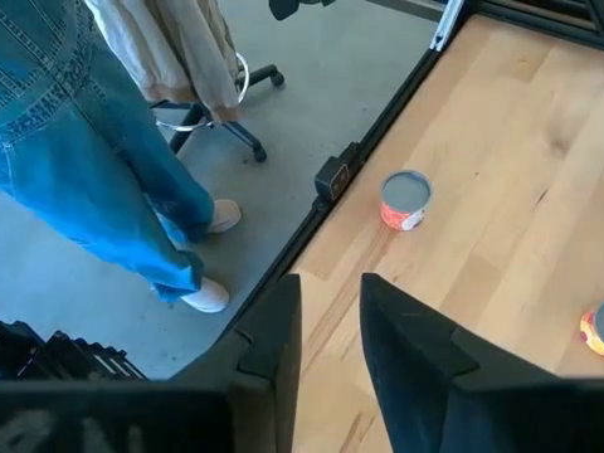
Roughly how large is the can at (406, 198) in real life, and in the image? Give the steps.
True size ≈ 8.1 cm
Opposite edges: (406, 170), (406, 230)
Size in pixels = 230 − 170 = 60 px
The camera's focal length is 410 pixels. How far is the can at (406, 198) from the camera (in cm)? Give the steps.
Depth = focal length × true size / size in pixels = 410 × 8.1 / 60 = 55.4 cm
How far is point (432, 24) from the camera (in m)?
1.788
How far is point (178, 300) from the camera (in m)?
1.439
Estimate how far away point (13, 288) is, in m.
1.566
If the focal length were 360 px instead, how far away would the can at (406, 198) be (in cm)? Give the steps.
Depth = focal length × true size / size in pixels = 360 × 8.1 / 60 = 48.6 cm
